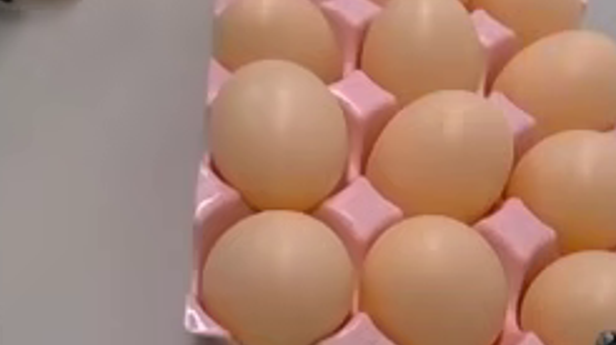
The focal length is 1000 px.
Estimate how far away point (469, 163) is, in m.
0.280
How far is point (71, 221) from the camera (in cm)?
30.5
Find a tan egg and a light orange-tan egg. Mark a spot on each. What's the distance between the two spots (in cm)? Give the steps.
Tan egg: at (434, 288), depth ≈ 25.2 cm
Light orange-tan egg: at (446, 153), depth ≈ 28.0 cm
Offset across the image ≈ 3.9 cm
Depth offset = 28.0 - 25.2 = 2.8 cm
Straight-line distance = √(offset across the image² + depth offset²) = √(3.9² + 2.8²) = 4.8 cm
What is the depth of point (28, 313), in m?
0.280
